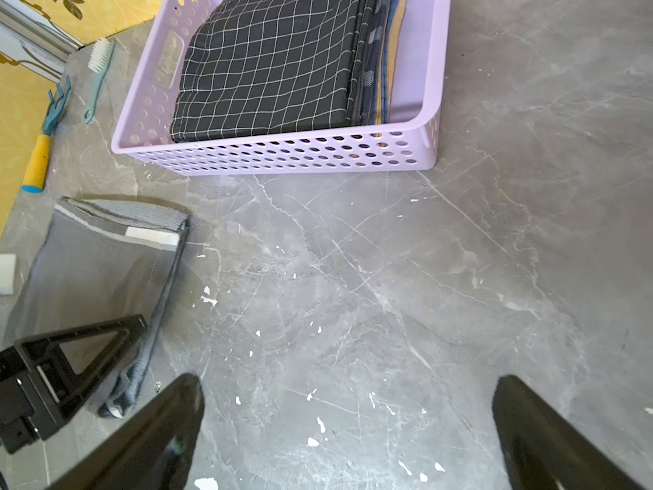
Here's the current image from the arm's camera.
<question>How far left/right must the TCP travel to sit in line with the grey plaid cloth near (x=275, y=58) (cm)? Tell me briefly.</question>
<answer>My estimate is 6.6 centimetres left.</answer>
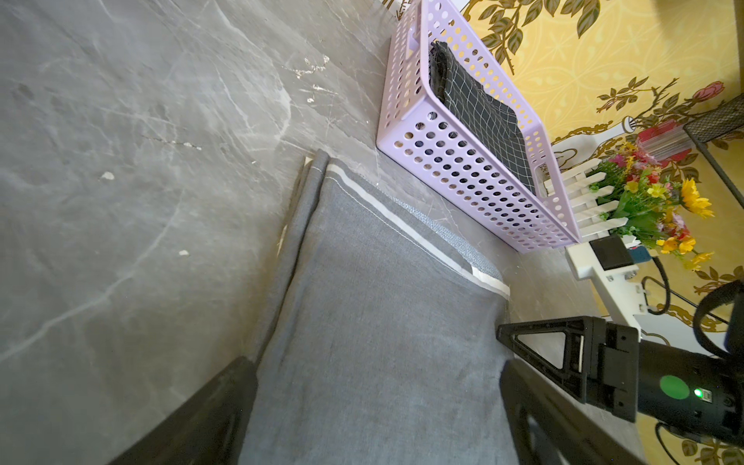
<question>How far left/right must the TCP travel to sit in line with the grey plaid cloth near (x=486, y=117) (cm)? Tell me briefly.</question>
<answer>My estimate is 16.4 centimetres right.</answer>
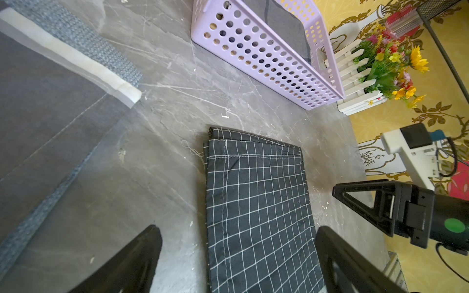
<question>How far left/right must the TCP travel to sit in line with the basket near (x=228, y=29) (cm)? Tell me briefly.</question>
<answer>My estimate is 0.9 centimetres left.</answer>
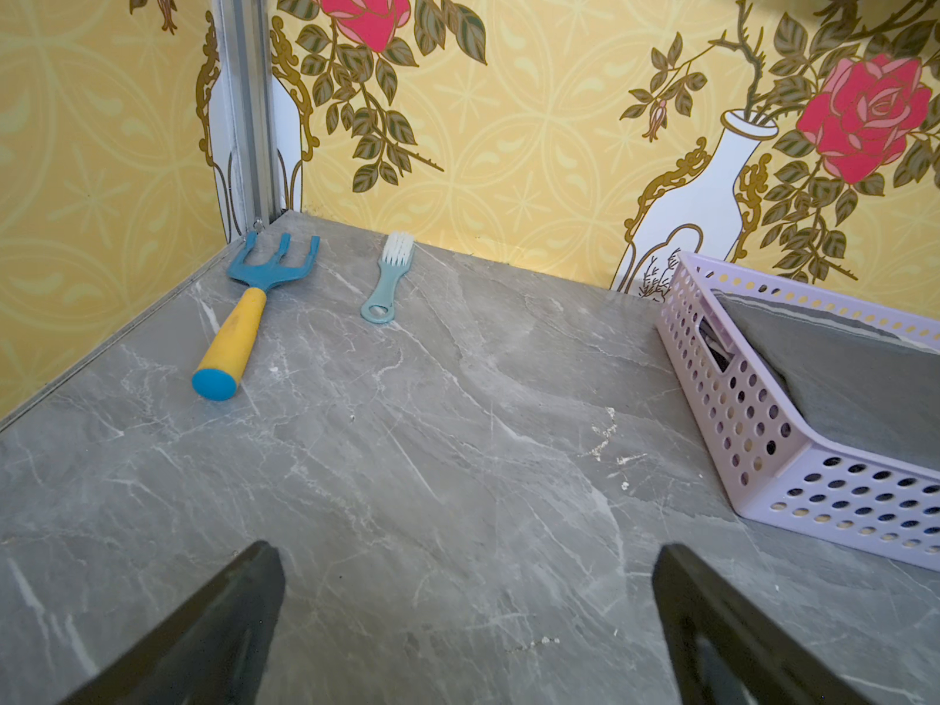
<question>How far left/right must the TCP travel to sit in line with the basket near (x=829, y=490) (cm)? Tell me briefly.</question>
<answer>My estimate is 22.3 centimetres right.</answer>
